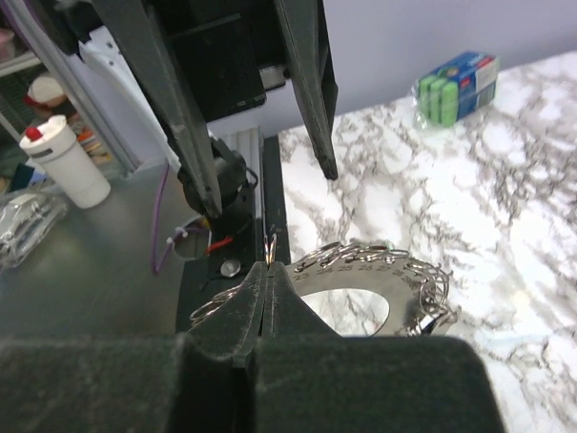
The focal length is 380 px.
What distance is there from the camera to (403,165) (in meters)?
0.602

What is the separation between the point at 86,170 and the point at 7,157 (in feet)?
7.725

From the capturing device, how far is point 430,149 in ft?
2.013

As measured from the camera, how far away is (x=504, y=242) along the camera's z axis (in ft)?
1.490

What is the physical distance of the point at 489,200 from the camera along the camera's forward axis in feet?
1.660

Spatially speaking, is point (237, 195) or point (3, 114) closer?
point (237, 195)

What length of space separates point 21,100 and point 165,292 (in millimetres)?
2339

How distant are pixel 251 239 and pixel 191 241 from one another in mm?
109

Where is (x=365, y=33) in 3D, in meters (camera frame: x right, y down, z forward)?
(0.142, -0.337, 0.692)

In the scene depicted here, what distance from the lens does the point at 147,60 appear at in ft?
0.496

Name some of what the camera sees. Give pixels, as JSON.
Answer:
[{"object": "band", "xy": [359, 278]}]

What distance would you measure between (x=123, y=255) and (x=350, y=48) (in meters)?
0.554

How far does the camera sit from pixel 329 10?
65.9cm

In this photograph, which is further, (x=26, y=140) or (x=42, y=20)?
(x=26, y=140)

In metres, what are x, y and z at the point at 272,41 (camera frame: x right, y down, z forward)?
(-0.009, -0.091, 0.195)

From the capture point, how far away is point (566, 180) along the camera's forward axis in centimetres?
49.7

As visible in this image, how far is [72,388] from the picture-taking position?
31mm

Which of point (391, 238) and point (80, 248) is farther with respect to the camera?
point (80, 248)
